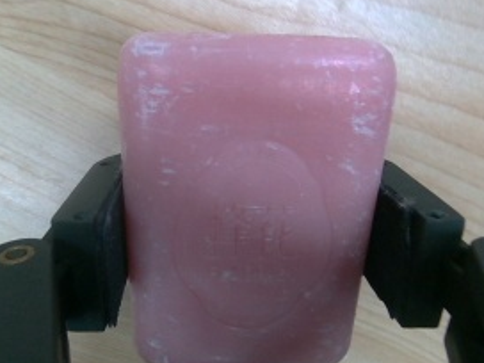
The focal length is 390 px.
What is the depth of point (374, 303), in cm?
12.6
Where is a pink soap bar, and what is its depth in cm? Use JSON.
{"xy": [257, 111], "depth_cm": 6.0}
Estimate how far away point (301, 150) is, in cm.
6.3
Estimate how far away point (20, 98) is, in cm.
10.1
